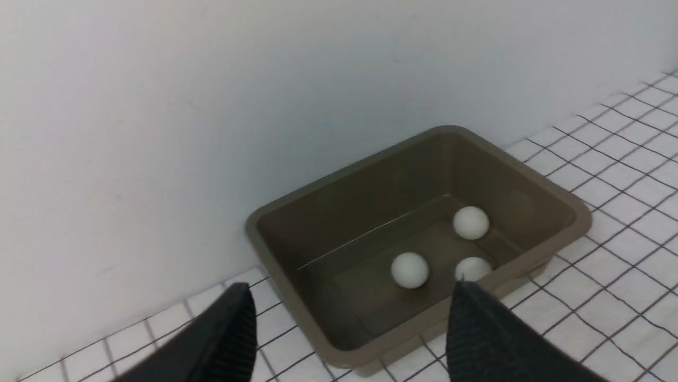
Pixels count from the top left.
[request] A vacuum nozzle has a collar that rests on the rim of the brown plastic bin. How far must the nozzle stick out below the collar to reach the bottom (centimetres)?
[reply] 9.3 centimeters
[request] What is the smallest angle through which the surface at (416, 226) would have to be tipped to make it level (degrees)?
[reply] 0°
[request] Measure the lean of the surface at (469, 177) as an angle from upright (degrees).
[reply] 7°
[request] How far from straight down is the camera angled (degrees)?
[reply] 50°
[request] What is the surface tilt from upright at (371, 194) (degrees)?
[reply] 5°
